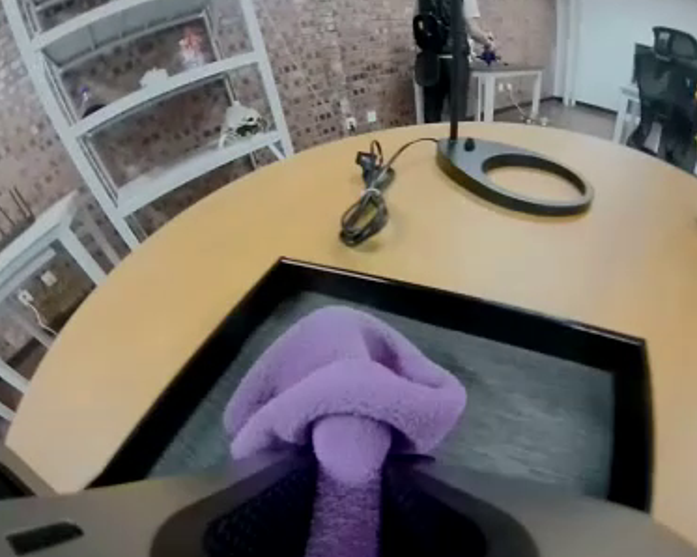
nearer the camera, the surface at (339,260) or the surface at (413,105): the surface at (339,260)
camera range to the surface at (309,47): 1.82 m
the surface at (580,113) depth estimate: 3.24 m
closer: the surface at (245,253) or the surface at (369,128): the surface at (245,253)
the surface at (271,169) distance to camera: 0.47 m
